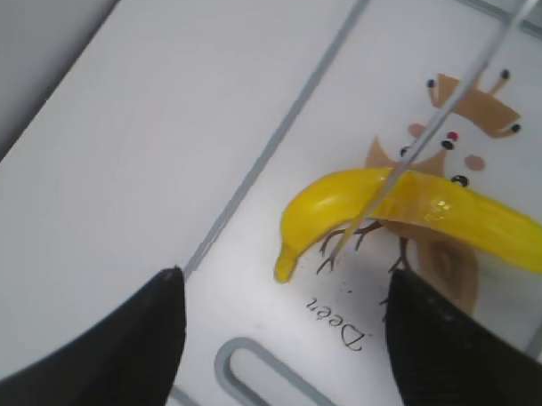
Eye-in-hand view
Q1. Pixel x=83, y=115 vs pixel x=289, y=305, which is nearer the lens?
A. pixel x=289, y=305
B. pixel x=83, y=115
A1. A.

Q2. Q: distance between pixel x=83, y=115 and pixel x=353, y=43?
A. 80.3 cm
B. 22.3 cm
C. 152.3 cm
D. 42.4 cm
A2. B.

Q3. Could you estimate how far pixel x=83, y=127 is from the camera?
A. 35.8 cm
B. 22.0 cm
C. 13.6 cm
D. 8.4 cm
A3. A.

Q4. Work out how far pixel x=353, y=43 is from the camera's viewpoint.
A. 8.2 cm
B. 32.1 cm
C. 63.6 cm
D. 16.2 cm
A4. B.

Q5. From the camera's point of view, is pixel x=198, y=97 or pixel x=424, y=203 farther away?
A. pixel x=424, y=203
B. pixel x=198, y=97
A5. B.

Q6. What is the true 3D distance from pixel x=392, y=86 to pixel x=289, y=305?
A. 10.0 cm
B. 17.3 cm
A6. B.

